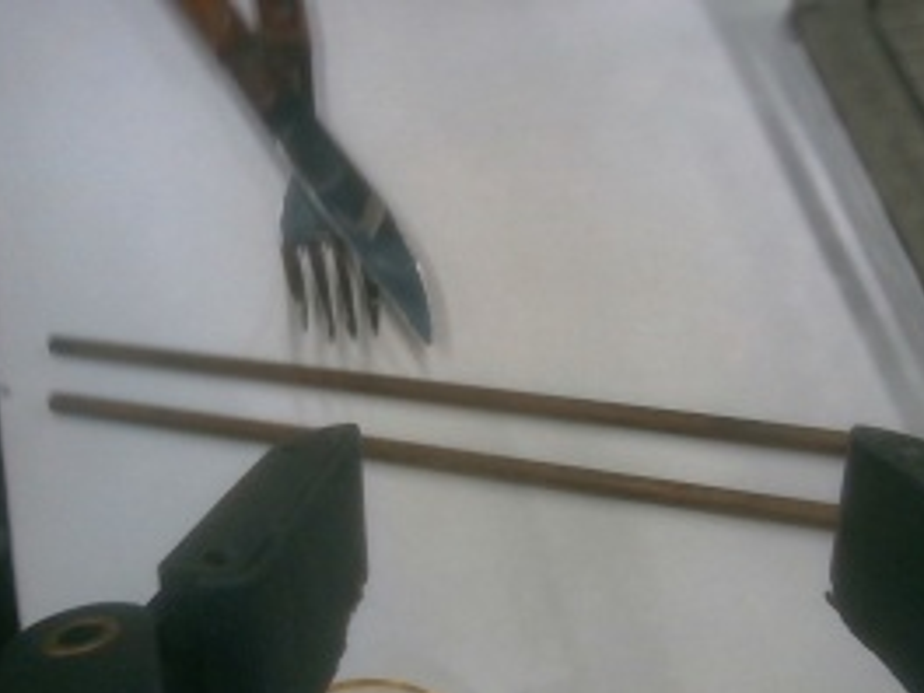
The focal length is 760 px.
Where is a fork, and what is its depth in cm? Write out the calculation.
Position in the image: (327, 278)
Endpoints: (289, 277), (349, 248)
Size in the image = sqrt((349 - 289)^2 + (277 - 248)^2) = 67 px
Real size: about 1.8 cm
Distance from the camera = focal length * real size / size in the image = 760 * 1.8 / 67 = 20.4 cm
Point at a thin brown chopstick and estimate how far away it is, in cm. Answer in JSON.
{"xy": [796, 512], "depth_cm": 19.6}
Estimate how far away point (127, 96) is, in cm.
22.0
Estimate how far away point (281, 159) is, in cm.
21.8
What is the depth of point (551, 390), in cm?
20.2
